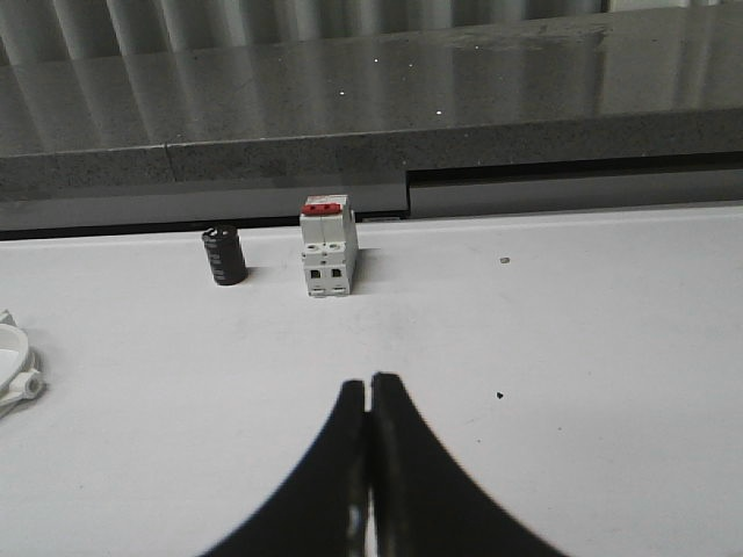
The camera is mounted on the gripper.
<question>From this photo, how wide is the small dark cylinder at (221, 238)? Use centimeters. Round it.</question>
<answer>3 centimeters</answer>
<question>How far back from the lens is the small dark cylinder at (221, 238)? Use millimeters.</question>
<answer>479 millimeters</answer>
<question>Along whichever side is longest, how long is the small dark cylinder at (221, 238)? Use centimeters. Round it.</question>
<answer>5 centimeters</answer>
